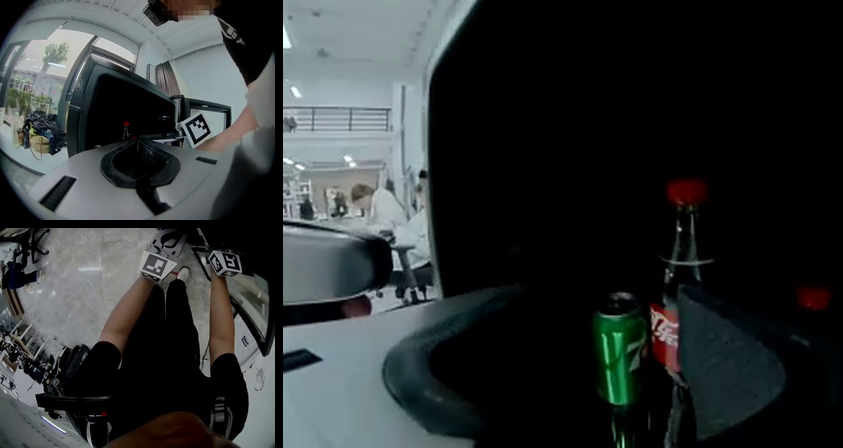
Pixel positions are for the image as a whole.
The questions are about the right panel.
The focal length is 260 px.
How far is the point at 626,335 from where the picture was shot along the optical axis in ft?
0.831

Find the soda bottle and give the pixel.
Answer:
(681,286)

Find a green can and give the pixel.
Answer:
(621, 350)

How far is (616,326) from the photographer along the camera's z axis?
0.256m

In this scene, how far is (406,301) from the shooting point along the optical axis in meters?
1.828

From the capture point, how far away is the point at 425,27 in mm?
2263

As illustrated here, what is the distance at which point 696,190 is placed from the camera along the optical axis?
0.143m

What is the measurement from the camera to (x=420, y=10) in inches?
78.26

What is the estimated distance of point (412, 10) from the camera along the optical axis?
1.962m
